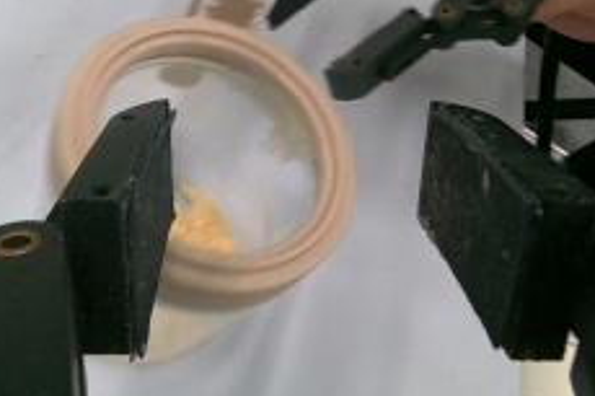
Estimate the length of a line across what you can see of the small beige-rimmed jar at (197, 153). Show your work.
Actual size ≈ 7.9 cm
Endpoints: (128, 25), (275, 296)
Apparent size = √((275 - 128)² + (296 - 25)²) = 308 px
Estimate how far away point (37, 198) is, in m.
0.21
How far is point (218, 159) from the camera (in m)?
0.25
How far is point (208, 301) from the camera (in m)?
0.13
